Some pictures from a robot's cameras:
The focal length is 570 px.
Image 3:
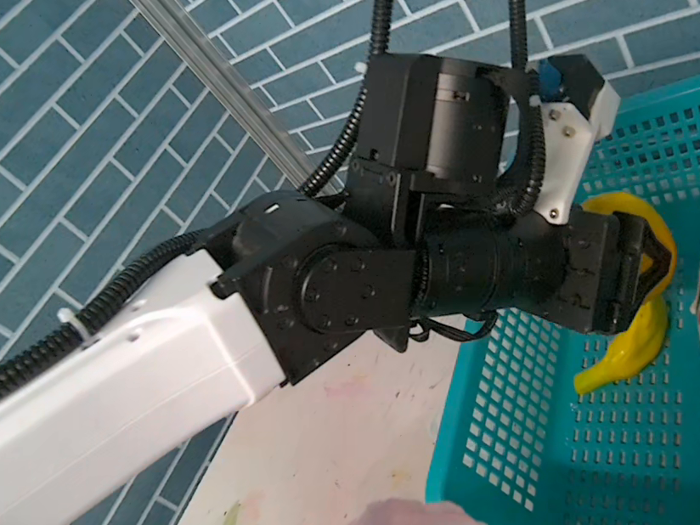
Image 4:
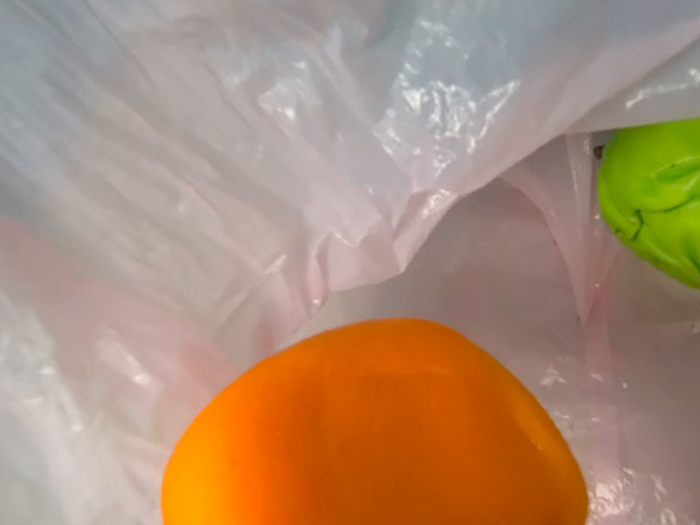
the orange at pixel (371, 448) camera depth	84 mm
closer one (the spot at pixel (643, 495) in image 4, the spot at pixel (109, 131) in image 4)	the spot at pixel (109, 131) in image 4
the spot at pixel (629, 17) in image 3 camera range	492 mm
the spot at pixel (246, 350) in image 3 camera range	223 mm
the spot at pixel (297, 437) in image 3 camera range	650 mm
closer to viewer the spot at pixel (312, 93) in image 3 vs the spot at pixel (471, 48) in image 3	the spot at pixel (471, 48) in image 3
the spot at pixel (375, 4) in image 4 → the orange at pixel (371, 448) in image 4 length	67 mm
